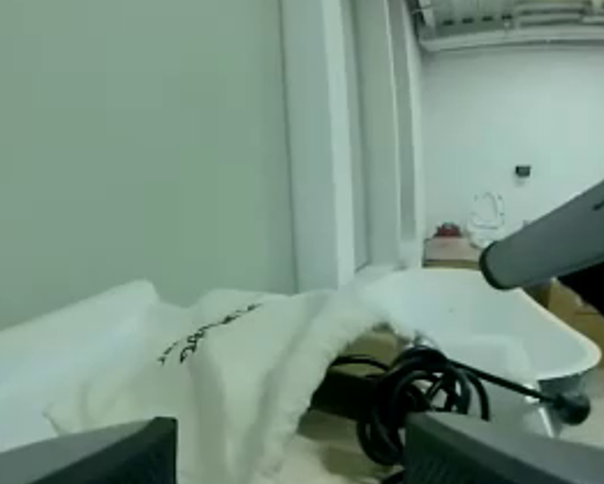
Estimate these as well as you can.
Need to know the nearer one: the spot at pixel x=156, y=82 or the spot at pixel x=540, y=154.
The spot at pixel x=156, y=82 is closer to the camera.

What's the depth to the spot at pixel x=204, y=207 (centimetres)?
I'd estimate 83.8 cm.

At what distance from the camera does the spot at pixel x=426, y=66 appear (centimetres)?
About 356.1 cm.

Estimate the distance between the camera and the spot at pixel x=170, y=167. (Unit: centimetres)
73.3 cm, roughly.

Determine the distance from the spot at pixel x=204, y=207 to the spot at pixel x=156, y=82. (Unit: centimetres)
About 31.1 cm.

Work out how far the spot at pixel x=149, y=119 is from the camera's viewpoint. (Unit: centimetres)
The spot at pixel x=149, y=119 sits about 67.1 cm away.

From where this photo was taken, how far away is the spot at pixel x=403, y=10 (centimetres)?
266.5 cm.

